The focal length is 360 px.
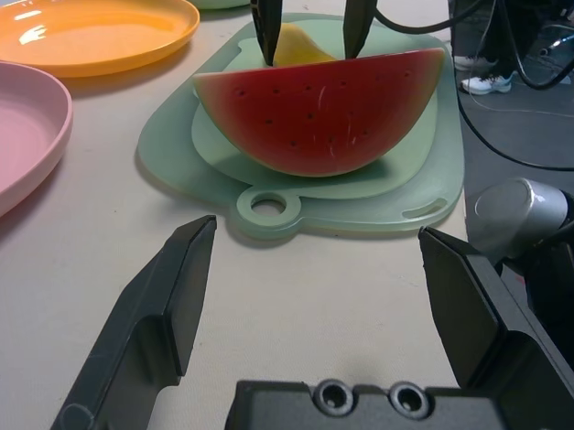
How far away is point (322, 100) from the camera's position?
7.29 inches

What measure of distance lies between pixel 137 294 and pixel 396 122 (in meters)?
0.162

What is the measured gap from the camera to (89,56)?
0.330 meters

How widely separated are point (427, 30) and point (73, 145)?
14.68 inches

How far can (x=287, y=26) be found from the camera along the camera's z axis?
331 mm

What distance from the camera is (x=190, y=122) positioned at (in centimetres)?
25.7

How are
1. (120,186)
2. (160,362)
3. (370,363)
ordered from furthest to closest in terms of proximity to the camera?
(120,186), (370,363), (160,362)

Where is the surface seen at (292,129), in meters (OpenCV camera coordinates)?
(0.003, -0.045, 0.188)

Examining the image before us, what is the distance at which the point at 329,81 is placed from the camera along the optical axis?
0.183m

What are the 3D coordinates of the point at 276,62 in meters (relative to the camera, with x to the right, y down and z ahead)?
(-0.009, -0.129, 0.305)

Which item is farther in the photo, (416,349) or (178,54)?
(178,54)

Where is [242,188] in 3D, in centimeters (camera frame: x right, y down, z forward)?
(-2.6, -1.5, 20.8)

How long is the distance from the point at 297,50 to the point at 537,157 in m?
1.701

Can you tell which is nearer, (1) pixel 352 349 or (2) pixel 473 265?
(2) pixel 473 265

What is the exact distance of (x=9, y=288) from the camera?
16.5cm

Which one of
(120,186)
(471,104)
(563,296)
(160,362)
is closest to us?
(160,362)

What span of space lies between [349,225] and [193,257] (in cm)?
10.5

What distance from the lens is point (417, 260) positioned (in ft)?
0.590

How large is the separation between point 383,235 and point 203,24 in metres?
0.342

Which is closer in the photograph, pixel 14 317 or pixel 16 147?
pixel 14 317

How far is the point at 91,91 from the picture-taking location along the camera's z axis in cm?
29.0

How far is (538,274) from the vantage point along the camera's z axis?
315mm

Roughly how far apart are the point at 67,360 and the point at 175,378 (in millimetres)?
79
